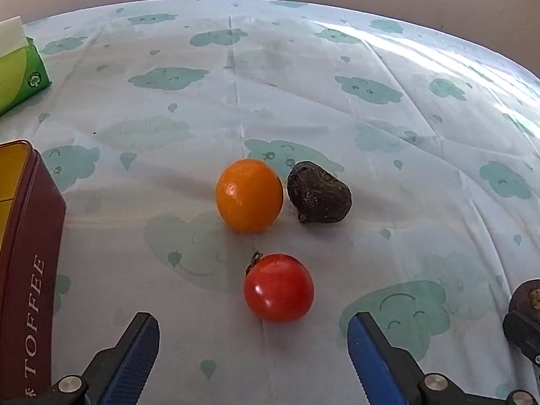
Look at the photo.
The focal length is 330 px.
- To be horizontally centred in the wrist-camera photo, does the gold toffee tin at (24, 243) need to move right or left?
- Right.
- Which way does the dark wrinkled fruit at (320, 193) have to go in the picture to reach the red tomato at (279, 288)? Up or down?
- Down.
- I need to know whether the red tomato at (279, 288) is too wide for fingers that open to 0.02 m. Is it? (Y/N)
- Y.
- Someone wants to drag the red tomato at (279, 288) to the gold toffee tin at (24, 243). Do they drag it right or left in the picture?
- Left.
- The gold toffee tin at (24, 243) is the target. Which way does the dark wrinkled fruit at (320, 193) have to move in the image to reach it, right or left?
- Left.
